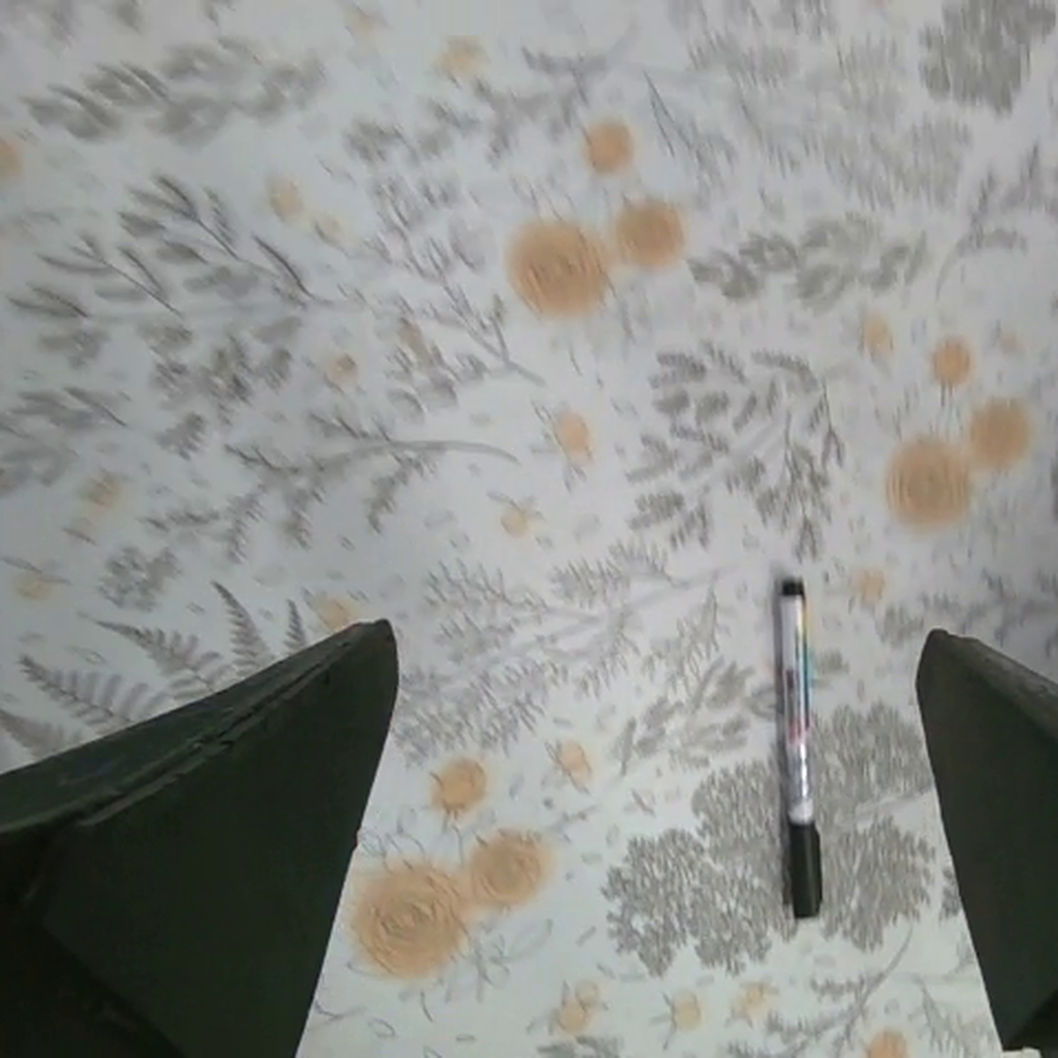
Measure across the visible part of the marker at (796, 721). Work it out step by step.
Real span: about 14.3 cm
Edge pixels: (790, 580), (806, 917)
Span in the image = sqrt((806 - 790)^2 + (917 - 580)^2) = 337 px
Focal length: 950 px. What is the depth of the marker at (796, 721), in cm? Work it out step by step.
Distance = focal length * real span / span in the image = 950 * 14.3 / 337 = 40.3 cm
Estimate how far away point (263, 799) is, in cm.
10.9
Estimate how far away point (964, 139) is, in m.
0.417
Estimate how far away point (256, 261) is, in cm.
36.0
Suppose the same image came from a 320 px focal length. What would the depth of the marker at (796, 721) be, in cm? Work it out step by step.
Distance = focal length * real span / span in the image = 320 * 14.3 / 337 = 13.6 cm
